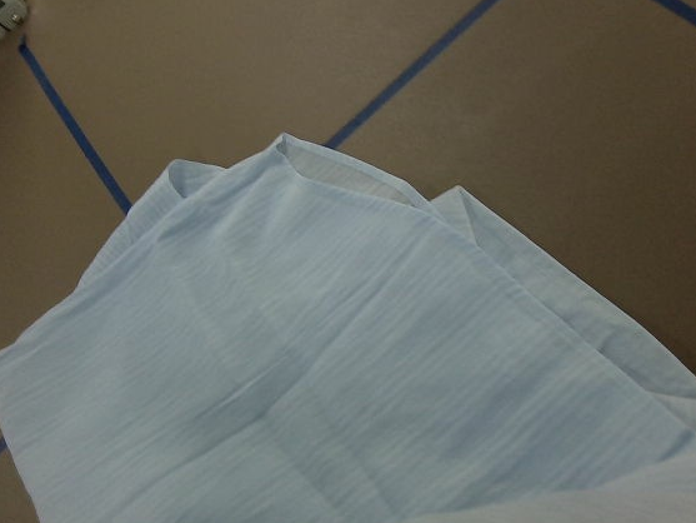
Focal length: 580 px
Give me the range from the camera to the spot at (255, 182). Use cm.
44.7 cm
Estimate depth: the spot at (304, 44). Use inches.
18.9 in
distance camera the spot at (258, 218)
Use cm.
43.4 cm
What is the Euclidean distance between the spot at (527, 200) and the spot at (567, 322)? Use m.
0.083 m
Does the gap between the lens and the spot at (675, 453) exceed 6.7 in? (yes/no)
yes
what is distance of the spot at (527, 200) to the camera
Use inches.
14.8 in
